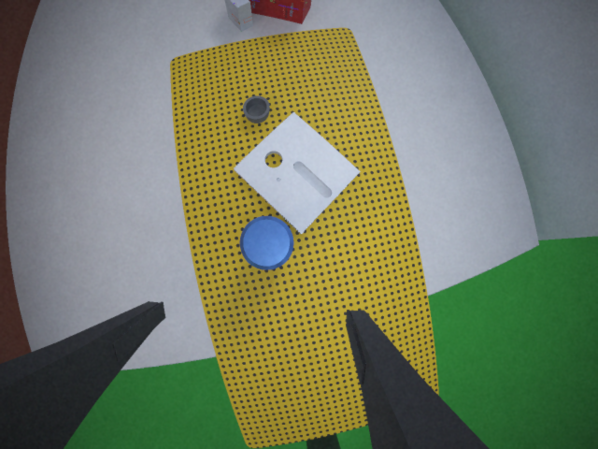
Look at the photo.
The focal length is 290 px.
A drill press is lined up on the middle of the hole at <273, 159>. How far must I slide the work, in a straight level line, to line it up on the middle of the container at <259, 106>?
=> 3 in
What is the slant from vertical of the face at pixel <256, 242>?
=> 90°
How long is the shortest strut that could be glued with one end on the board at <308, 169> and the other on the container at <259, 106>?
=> 1 in
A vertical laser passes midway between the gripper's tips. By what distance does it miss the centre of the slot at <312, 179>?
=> 6 in
